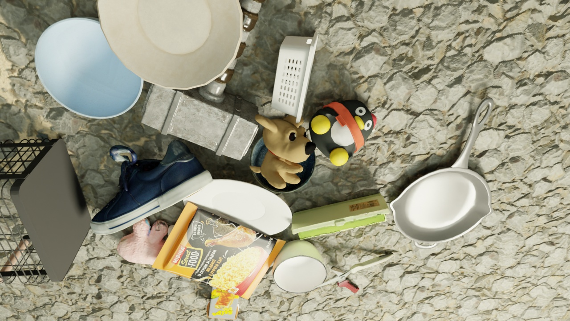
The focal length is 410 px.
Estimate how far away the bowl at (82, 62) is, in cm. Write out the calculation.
Endpoints: (52, 24), (120, 115)
Physical size ~ 17.1 cm
Size in the image = sqrt((120 - 52)**2 + (115 - 24)**2) = 114 px
Depth = focal length * physical size / size in the image = 410 * 17.1 / 114 = 61.5 cm
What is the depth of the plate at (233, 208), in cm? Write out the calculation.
Endpoints: (197, 191), (290, 224)
Physical size ~ 18.8 cm
Size in the image = sqrt((290 - 197)**2 + (224 - 191)**2) = 99 px
Depth = focal length * physical size / size in the image = 410 * 18.8 / 99 = 77.9 cm
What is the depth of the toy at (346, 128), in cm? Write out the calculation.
Endpoints: (318, 149), (364, 104)
Physical size ~ 10.7 cm
Size in the image = sqrt((364 - 318)**2 + (149 - 104)**2) = 64 px
Depth = focal length * physical size / size in the image = 410 * 10.7 / 64 = 68.5 cm
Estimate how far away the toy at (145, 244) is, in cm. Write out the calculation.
Endpoints: (158, 220), (135, 263)
Physical size ~ 10.0 cm
Size in the image = sqrt((158 - 135)**2 + (263 - 220)**2) = 49 px
Depth = focal length * physical size / size in the image = 410 * 10.0 / 49 = 83.7 cm
